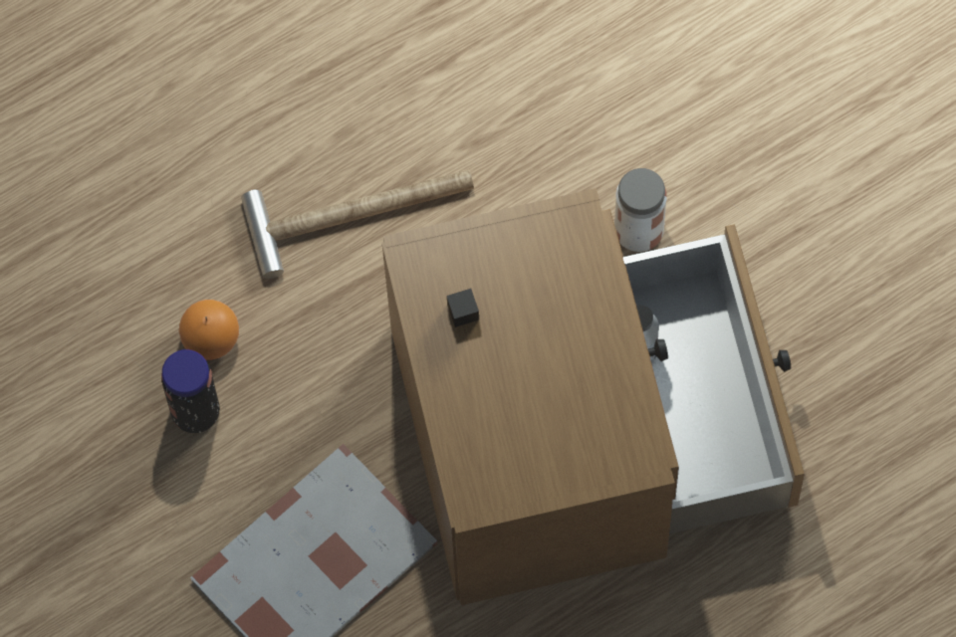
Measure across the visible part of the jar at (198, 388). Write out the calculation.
Real span ≈ 5.9 cm
Edges: (167, 397), (215, 384)
Span in pixels = √((215 − 167)² + (397 − 384)²) = 50 px
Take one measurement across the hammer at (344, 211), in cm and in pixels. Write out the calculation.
Real span ≈ 28.3 cm
Edges: (252, 237), (471, 176)
Span in pixels = √((471 − 252)² + (237 − 176)²) = 227 px
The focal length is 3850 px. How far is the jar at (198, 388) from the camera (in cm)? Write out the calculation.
Depth = focal length × real span / span in pixels = 3850 × 5.9 / 50 = 454.3 cm
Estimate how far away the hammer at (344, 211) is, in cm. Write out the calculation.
Depth = focal length × real span / span in pixels = 3850 × 28.3 / 227 = 480.0 cm
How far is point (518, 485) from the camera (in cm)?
436.9
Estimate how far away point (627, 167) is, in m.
4.824
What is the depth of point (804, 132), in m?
4.837
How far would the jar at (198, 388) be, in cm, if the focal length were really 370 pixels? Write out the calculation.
Depth = focal length × real span / span in pixels = 370 × 5.9 / 50 = 43.7 cm
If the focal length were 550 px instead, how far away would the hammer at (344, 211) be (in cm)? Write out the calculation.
Depth = focal length × real span / span in pixels = 550 × 28.3 / 227 = 68.6 cm
